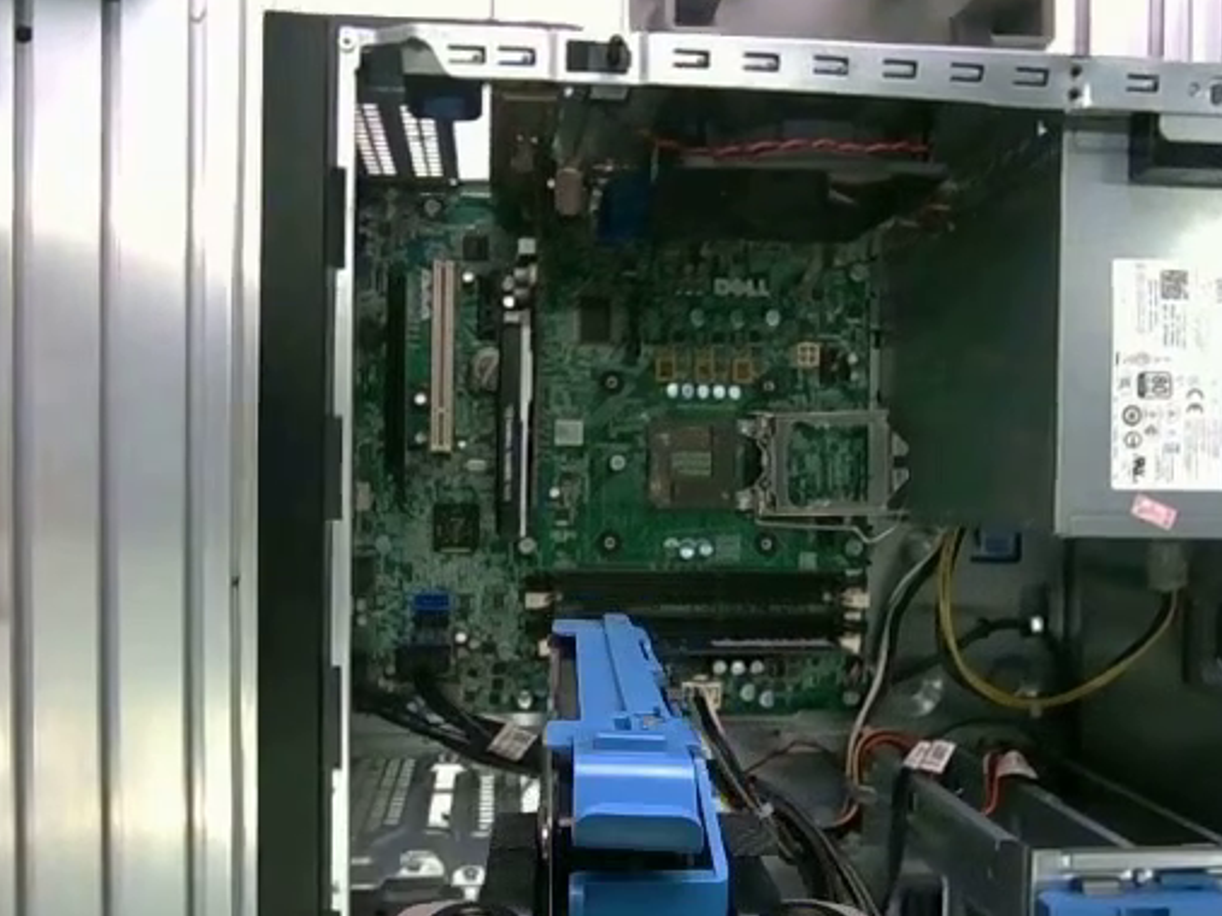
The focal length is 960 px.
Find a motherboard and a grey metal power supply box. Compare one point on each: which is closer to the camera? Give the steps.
Motherboard: at (632, 425), depth ≈ 44.9 cm
Grey metal power supply box: at (1083, 336), depth ≈ 31.8 cm
Comparison: 31.8 < 44.9
Closer: grey metal power supply box
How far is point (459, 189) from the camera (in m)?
0.439
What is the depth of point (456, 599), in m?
0.443
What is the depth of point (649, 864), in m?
0.134
